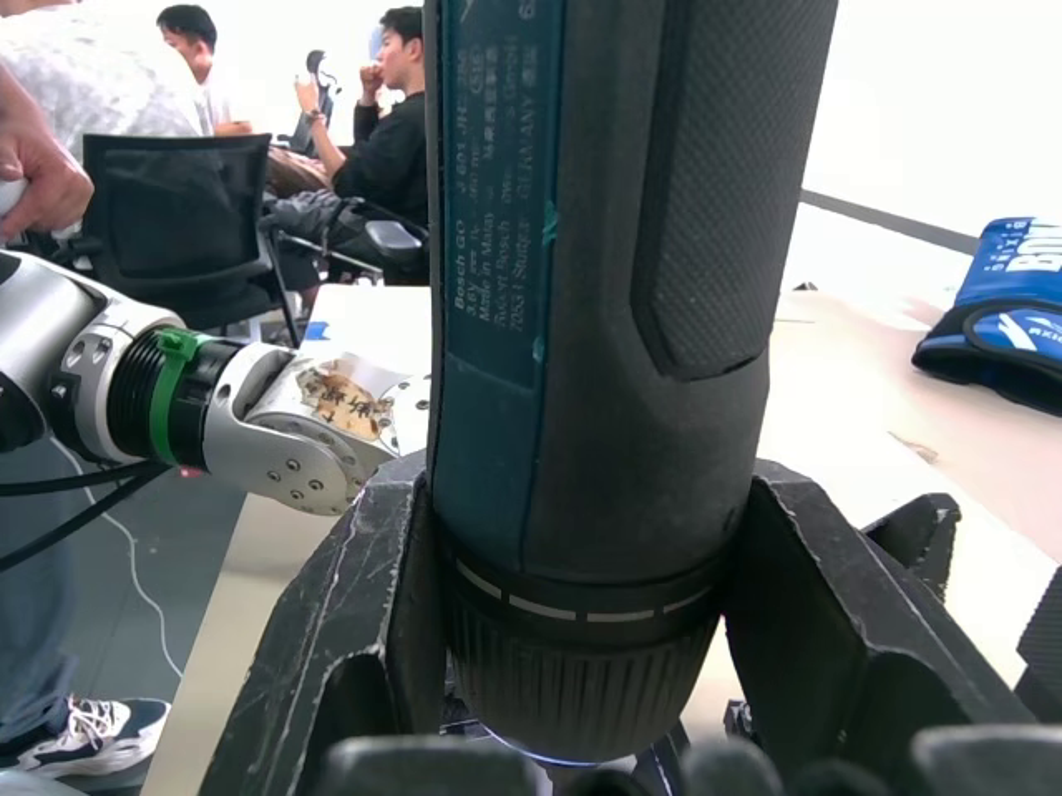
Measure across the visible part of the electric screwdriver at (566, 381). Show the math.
Physical span ≈ 3.4 cm
Endpoints: (433, 381), (767, 381)
Apparent span = 767 − 433 = 334 px
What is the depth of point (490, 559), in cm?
7.1
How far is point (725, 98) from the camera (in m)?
0.053
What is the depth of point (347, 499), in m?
0.250
